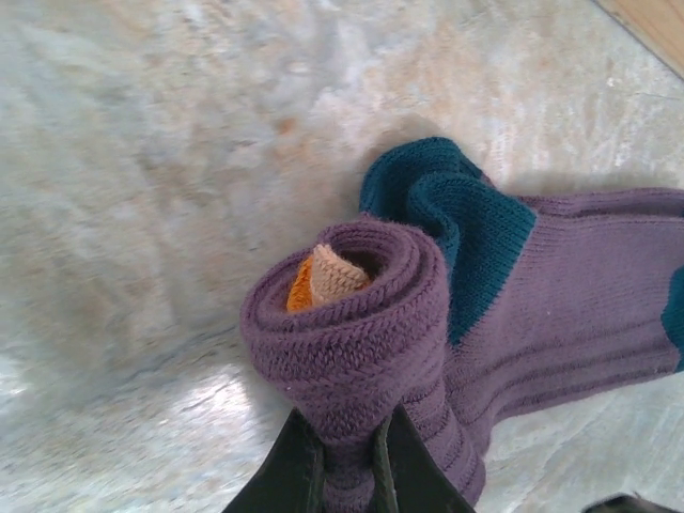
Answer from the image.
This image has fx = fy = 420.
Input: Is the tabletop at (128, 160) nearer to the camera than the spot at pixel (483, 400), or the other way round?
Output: the tabletop at (128, 160)
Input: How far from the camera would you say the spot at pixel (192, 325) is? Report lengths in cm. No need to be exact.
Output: 10 centimeters
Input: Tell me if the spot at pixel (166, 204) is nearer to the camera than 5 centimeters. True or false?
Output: false
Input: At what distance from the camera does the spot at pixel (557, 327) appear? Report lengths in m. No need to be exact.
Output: 0.16 meters
